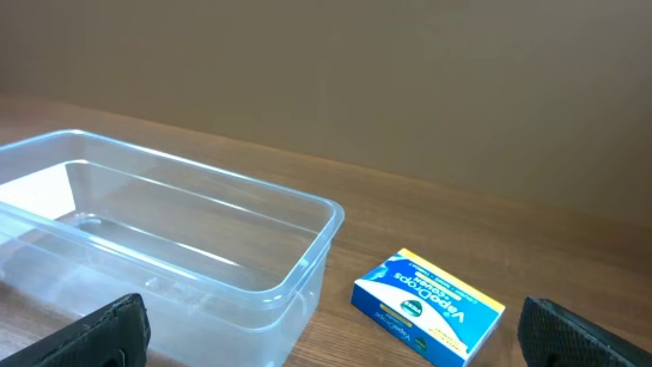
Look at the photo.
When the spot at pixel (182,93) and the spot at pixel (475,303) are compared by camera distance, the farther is the spot at pixel (182,93).
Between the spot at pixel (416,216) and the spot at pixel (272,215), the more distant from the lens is the spot at pixel (416,216).
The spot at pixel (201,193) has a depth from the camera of 14.7 inches.
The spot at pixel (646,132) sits 19.5 inches from the camera.
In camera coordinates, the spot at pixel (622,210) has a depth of 21.6 inches.
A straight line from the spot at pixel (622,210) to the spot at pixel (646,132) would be 4.9 inches long.
